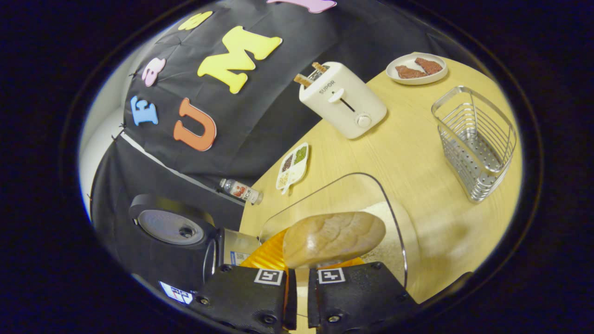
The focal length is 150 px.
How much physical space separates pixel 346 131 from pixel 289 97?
1.200ft

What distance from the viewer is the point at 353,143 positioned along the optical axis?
0.345m

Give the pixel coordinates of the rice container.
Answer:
(394,217)

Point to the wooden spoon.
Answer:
[333,238]

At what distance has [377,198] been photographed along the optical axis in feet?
0.714

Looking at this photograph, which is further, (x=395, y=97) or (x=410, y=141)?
(x=395, y=97)

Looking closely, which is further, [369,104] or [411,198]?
[369,104]

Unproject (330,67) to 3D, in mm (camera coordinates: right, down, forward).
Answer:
(70, -255, 249)

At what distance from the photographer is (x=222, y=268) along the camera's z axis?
0.207ft

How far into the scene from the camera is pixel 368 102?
25.1 centimetres

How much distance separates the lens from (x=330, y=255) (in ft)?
0.247

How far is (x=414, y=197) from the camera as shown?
0.167 meters

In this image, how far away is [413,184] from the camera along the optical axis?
0.584 ft

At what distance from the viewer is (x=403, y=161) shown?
21.1 cm

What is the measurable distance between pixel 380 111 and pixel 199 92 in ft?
2.496

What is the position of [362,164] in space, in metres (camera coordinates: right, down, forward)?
(0.132, -0.012, 0.290)

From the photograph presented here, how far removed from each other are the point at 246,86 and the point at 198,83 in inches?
10.65

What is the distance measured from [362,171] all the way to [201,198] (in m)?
0.945

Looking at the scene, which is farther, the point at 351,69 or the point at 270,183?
the point at 270,183
